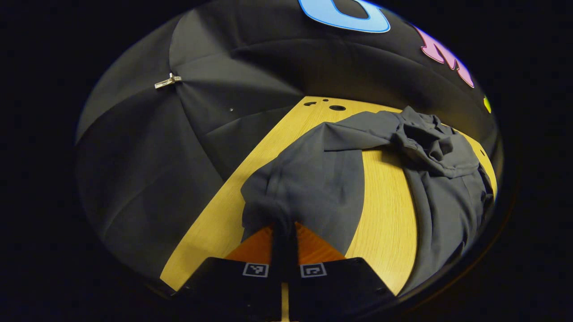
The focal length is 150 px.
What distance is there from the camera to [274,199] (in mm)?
161

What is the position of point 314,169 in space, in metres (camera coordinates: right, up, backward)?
(0.039, -0.007, -0.192)

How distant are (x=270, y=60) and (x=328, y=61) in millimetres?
209

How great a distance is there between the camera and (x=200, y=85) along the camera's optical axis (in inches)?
14.62

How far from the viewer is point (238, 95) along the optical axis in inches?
18.33

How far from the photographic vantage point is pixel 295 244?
9.6 centimetres

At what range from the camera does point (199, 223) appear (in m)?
0.153

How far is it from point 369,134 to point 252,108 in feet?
1.484

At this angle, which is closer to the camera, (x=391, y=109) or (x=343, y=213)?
(x=343, y=213)

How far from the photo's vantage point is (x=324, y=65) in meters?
0.371

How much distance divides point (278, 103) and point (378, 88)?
0.401m

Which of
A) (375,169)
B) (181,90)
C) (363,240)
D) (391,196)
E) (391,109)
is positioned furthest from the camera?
(391,109)

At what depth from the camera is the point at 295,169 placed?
18.9cm

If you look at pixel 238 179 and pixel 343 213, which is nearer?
pixel 343 213

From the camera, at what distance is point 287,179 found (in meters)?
0.180

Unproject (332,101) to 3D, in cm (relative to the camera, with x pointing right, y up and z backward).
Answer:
(17.3, 26.7, -47.0)

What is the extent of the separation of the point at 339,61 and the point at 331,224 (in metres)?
0.523
